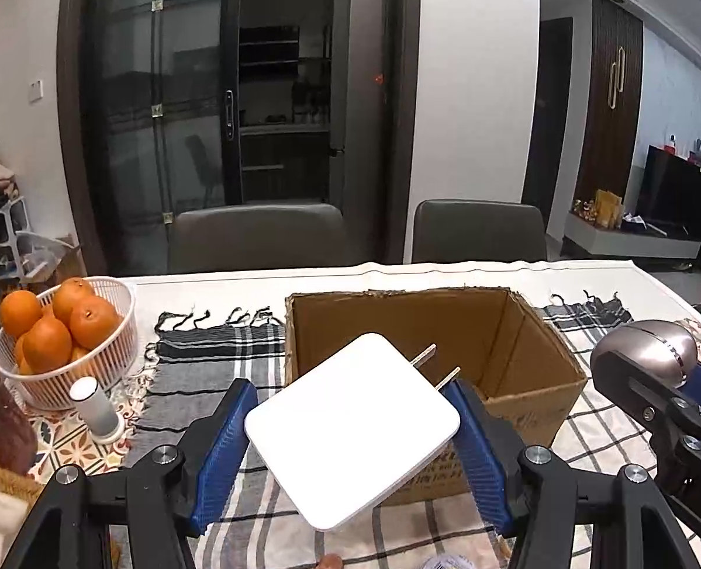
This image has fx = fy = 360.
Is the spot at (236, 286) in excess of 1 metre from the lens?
No
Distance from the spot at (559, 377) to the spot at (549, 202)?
3.14 metres
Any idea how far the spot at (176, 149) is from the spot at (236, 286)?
1.09 metres
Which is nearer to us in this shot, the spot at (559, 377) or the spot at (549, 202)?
The spot at (559, 377)
